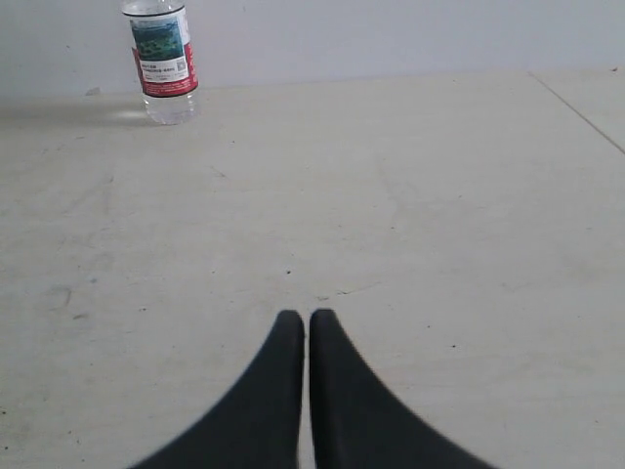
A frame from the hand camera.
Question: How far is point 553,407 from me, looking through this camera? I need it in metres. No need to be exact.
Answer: Roughly 0.28 m.

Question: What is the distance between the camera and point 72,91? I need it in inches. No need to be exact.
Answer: Roughly 26 in.

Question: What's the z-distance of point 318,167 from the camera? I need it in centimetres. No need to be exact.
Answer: Roughly 50 cm.

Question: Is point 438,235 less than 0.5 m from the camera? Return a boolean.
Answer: True

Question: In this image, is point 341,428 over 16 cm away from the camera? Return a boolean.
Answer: False

